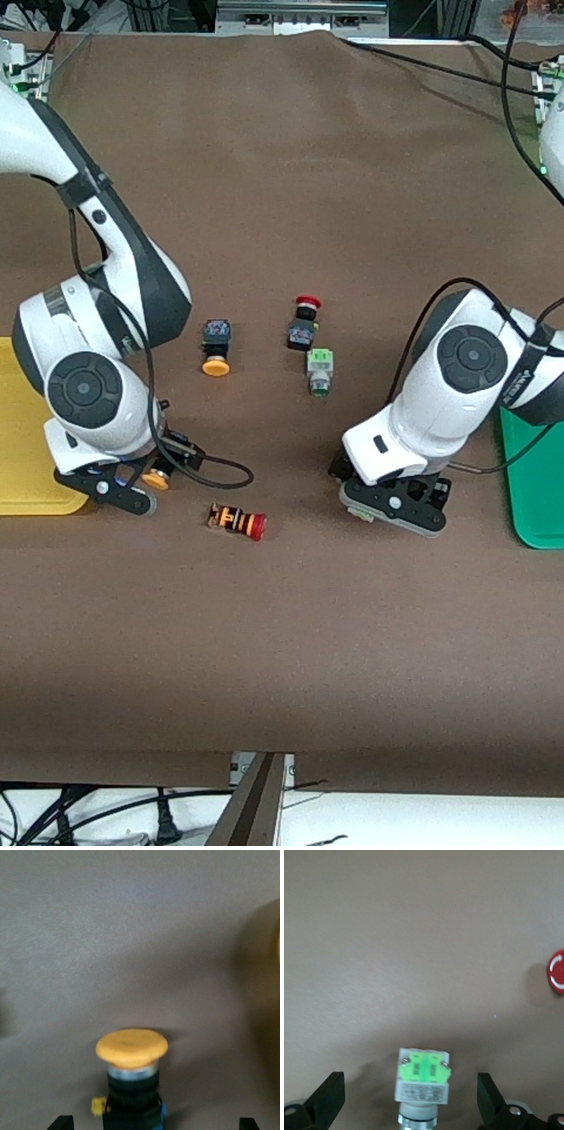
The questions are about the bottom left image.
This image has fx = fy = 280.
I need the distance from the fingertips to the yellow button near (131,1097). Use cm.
2.7
